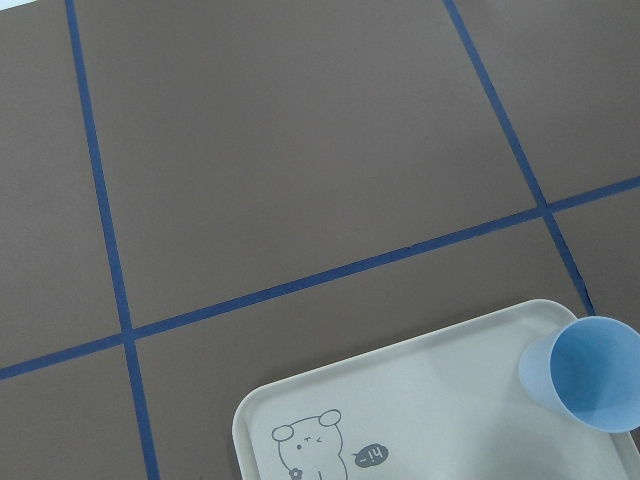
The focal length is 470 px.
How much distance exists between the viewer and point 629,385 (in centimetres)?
34.0

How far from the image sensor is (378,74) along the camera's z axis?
480 mm

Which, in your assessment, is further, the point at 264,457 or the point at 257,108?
the point at 257,108

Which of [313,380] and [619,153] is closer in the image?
[313,380]

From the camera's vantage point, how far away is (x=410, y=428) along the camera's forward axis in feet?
1.27

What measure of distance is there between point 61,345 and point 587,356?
0.45m

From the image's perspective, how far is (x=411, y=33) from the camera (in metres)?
0.49

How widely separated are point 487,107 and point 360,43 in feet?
0.48

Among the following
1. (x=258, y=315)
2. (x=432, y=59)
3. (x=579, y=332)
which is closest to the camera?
(x=579, y=332)

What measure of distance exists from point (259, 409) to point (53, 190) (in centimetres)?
29.2

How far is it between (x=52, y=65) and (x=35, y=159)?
110 millimetres

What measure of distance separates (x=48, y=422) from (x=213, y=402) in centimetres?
14.3

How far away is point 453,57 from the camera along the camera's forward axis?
0.48 m

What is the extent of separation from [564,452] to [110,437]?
377 mm

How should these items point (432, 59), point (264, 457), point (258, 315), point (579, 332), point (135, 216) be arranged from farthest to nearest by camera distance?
point (432, 59) > point (135, 216) > point (258, 315) > point (264, 457) > point (579, 332)

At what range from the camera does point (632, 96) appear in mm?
464

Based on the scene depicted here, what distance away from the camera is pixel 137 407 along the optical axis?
399 millimetres

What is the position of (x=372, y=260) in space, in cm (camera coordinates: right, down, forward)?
(4.8, 1.6, 42.8)

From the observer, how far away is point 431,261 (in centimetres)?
42.6

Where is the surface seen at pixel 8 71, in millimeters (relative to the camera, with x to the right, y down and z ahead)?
(-334, -184, 495)

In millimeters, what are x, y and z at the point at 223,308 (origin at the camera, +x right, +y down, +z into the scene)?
(-88, 59, 420)

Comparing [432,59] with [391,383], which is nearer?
[391,383]

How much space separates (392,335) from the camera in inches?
16.11
